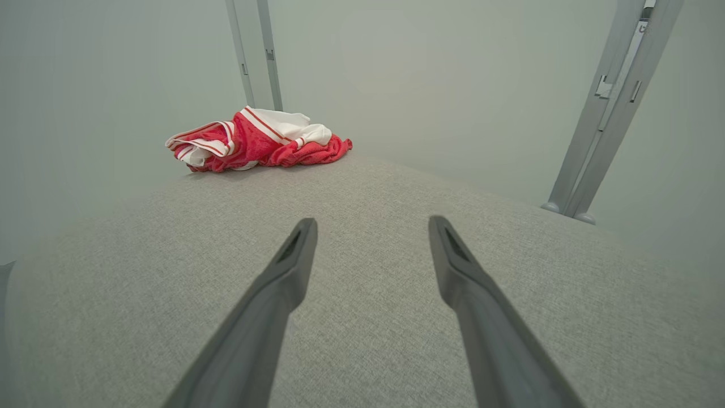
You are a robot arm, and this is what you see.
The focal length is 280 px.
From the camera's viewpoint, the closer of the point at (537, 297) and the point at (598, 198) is the point at (537, 297).
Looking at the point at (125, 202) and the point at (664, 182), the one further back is the point at (664, 182).
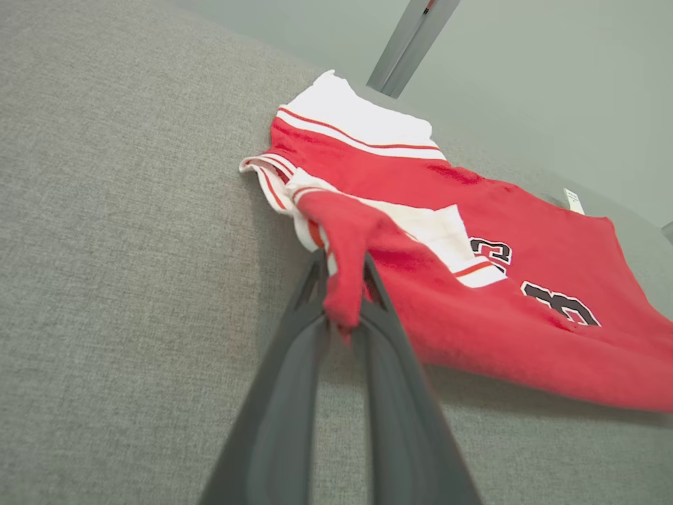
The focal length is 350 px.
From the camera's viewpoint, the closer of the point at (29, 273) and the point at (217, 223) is the point at (29, 273).
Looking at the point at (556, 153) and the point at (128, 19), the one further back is the point at (556, 153).
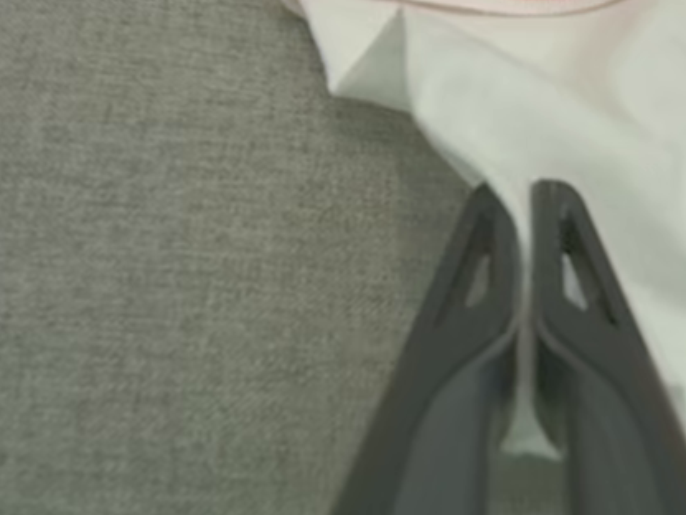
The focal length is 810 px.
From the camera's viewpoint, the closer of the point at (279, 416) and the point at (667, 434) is the point at (667, 434).
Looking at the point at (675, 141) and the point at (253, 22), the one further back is the point at (253, 22).
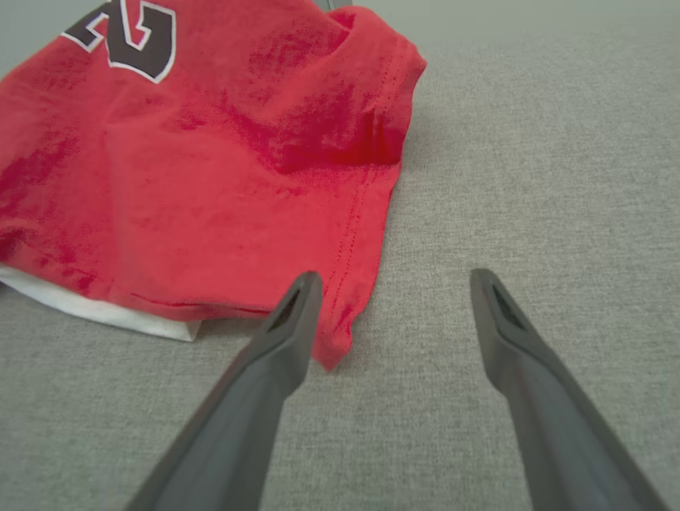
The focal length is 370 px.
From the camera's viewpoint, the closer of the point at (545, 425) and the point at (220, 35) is the point at (545, 425).
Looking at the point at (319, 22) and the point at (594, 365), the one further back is the point at (319, 22).
